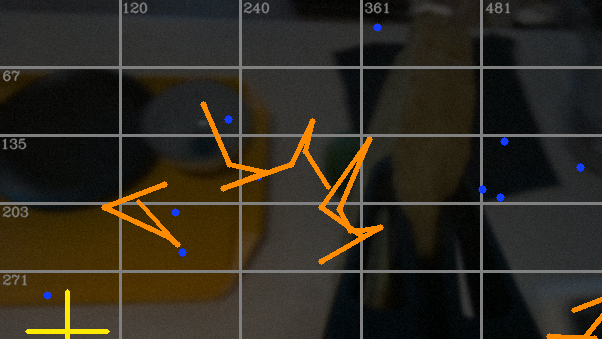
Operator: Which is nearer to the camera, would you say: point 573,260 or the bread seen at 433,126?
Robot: The bread seen at 433,126, I think.
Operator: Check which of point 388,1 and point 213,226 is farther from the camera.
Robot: Point 388,1 is further.
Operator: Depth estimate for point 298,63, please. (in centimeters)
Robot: The camera is 69.0 centimeters from point 298,63.
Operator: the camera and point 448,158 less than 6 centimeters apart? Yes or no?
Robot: No
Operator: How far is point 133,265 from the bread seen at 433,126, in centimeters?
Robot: Roughly 48.6 centimeters in a straight line.
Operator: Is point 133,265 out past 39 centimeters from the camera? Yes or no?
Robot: Yes
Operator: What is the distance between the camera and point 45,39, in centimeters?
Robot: Around 72.1 centimeters.
